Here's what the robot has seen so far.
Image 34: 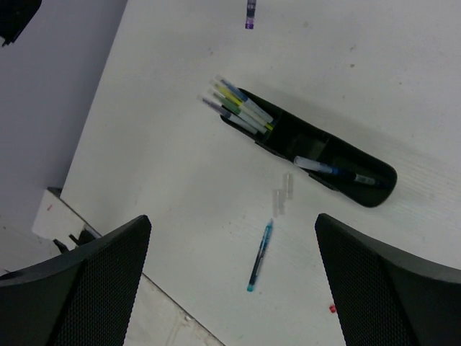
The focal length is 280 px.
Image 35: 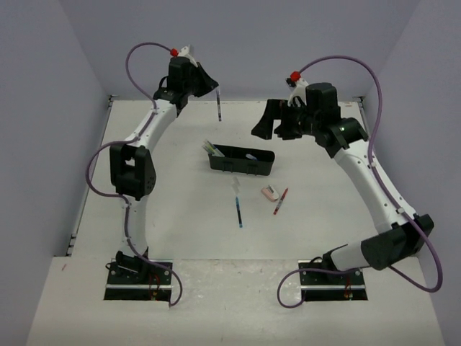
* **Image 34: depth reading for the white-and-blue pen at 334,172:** 13 inches
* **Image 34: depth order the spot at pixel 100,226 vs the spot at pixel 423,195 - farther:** the spot at pixel 100,226
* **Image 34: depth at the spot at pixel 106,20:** 27 inches
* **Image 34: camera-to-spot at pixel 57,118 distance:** 27 inches
